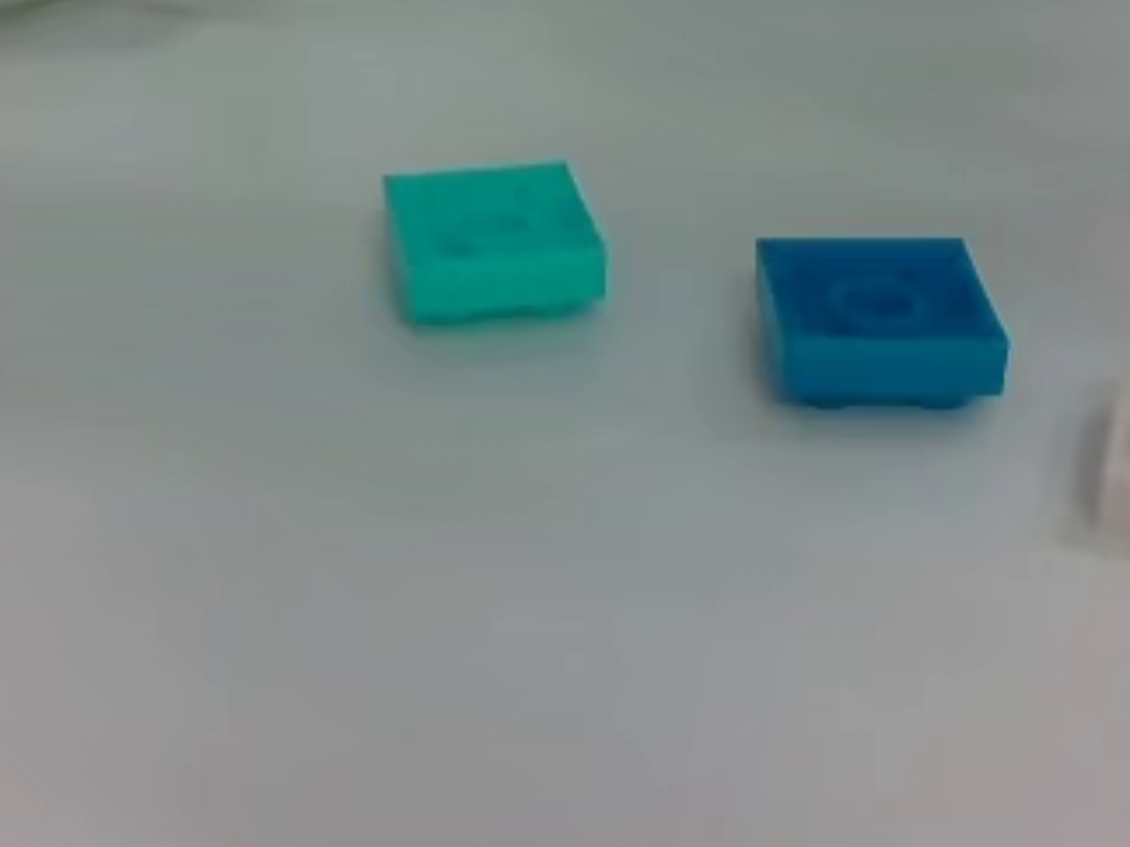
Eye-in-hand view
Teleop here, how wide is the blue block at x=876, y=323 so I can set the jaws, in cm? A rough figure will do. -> 3 centimeters.
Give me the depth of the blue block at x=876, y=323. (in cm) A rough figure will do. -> 31 centimeters.
